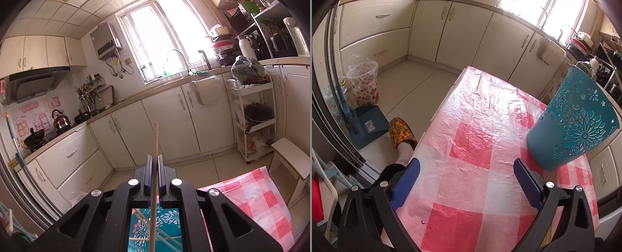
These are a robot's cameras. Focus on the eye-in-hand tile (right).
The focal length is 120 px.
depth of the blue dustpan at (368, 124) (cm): 51.7
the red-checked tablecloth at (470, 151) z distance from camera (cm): 14.9
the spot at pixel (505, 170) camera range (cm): 14.8
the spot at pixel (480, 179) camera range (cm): 12.9
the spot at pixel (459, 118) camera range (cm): 17.5
